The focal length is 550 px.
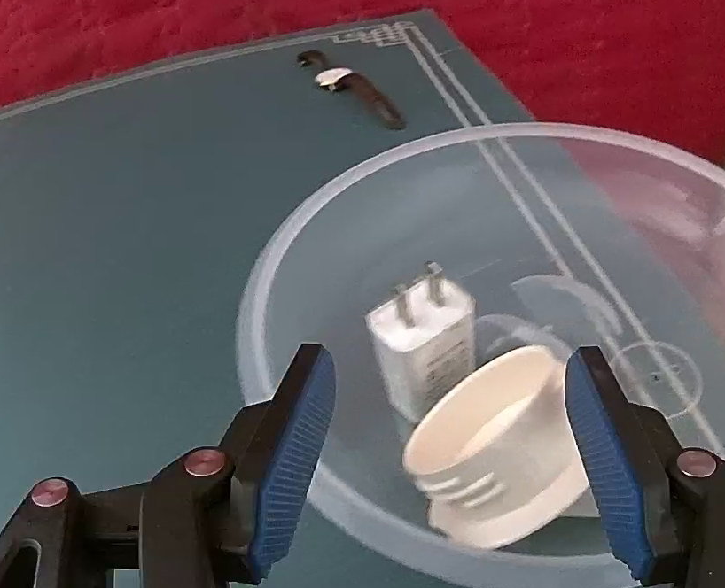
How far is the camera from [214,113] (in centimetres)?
41.3

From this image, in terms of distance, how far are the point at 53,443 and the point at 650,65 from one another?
0.747 metres

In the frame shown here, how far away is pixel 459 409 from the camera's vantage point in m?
0.151

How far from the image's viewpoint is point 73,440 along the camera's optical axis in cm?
20.2

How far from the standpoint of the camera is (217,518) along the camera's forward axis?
75mm

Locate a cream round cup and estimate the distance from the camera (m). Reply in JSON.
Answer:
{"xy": [490, 438], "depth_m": 0.141}

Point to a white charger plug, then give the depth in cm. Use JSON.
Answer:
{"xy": [424, 341], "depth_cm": 15.8}

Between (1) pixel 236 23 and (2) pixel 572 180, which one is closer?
(2) pixel 572 180

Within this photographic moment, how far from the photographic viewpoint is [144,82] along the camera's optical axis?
0.498 metres

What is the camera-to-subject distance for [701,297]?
0.676 feet

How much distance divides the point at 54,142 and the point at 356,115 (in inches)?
11.25

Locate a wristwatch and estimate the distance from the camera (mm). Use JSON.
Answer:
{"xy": [348, 84], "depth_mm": 390}

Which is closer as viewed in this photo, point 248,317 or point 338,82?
point 248,317

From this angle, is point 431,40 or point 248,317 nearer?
point 248,317

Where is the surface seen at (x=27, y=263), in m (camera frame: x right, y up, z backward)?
(-0.213, 0.011, -0.300)

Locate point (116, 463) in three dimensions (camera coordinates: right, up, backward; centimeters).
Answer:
(-9.7, -6.8, -19.3)

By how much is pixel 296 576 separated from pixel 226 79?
1.411ft

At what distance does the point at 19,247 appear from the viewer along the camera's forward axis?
1.033ft

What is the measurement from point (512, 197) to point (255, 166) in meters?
0.165

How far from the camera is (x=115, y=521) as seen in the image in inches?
3.03
